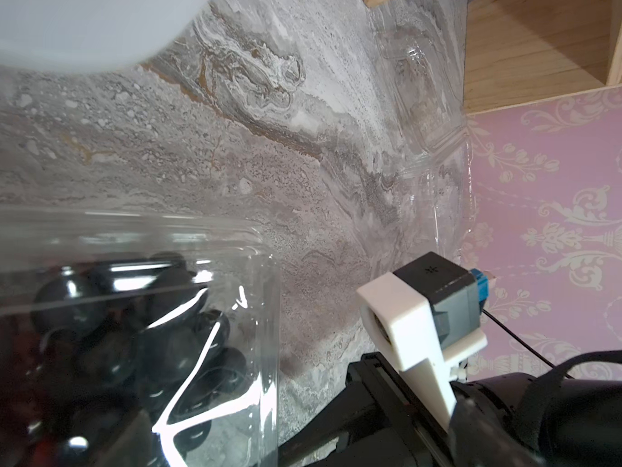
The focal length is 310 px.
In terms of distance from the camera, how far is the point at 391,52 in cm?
37.0

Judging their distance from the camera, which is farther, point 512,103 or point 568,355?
point 568,355

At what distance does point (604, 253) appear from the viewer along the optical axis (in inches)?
22.70

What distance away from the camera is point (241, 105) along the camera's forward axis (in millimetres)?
203

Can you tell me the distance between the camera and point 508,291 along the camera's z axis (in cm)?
67.4

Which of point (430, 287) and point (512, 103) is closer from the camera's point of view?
point (430, 287)

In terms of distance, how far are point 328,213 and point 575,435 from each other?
20.6cm

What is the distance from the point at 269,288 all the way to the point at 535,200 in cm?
64.0

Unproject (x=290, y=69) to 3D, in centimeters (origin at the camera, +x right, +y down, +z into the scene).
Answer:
(-1.6, -11.7, 23.8)

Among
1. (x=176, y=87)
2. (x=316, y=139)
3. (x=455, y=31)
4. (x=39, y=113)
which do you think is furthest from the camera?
(x=455, y=31)

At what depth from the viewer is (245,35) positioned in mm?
204

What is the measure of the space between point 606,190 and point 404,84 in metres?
0.460

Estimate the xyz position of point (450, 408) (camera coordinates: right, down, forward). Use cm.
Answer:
(6.4, 7.6, 14.1)

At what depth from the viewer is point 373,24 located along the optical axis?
33.5 centimetres

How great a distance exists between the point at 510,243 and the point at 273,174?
632 mm

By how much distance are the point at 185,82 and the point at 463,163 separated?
0.601 m

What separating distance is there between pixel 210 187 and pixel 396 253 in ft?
0.914

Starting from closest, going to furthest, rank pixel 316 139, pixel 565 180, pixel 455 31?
pixel 316 139 < pixel 455 31 < pixel 565 180

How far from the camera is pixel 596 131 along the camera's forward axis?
0.575 m

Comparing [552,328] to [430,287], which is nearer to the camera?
[430,287]

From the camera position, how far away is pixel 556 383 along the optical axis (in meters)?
0.179

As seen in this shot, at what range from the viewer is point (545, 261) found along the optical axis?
24.83 inches

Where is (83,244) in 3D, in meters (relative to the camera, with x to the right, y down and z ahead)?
(-0.104, 0.005, 0.136)
